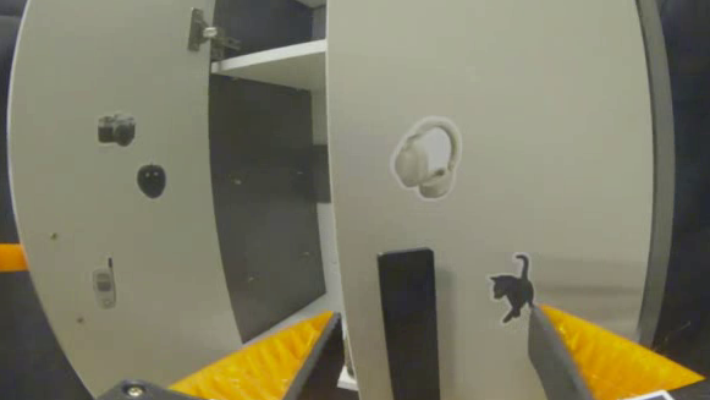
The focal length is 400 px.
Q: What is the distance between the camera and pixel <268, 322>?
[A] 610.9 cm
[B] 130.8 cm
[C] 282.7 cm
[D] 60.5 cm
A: [D]
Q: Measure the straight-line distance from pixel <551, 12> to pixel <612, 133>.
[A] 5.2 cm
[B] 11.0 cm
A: [B]
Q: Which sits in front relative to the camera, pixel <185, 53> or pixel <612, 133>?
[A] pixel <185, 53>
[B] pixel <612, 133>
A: [B]
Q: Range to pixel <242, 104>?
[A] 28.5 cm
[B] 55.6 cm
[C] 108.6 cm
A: [B]
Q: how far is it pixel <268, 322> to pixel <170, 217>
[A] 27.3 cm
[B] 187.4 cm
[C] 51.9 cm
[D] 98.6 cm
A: [A]
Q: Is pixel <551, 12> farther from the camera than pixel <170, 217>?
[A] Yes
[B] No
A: [B]
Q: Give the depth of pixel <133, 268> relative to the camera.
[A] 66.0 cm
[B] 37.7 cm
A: [B]
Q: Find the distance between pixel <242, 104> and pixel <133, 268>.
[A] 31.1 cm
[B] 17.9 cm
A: [A]
